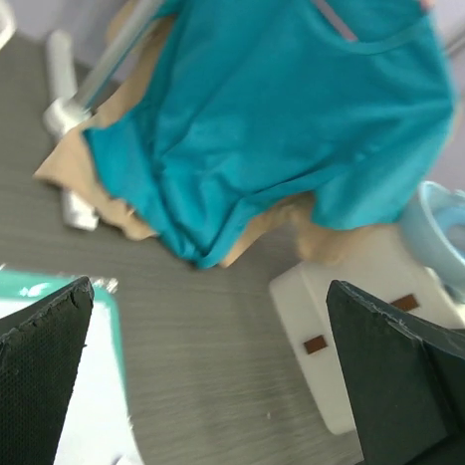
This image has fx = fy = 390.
To line up with the gripper, the teal shirt located at [265, 109] should be shifted sideways, as seen in the image, to the left.
The correct sideways move for the gripper to avoid the cloth located at [68, 168] is to the right.
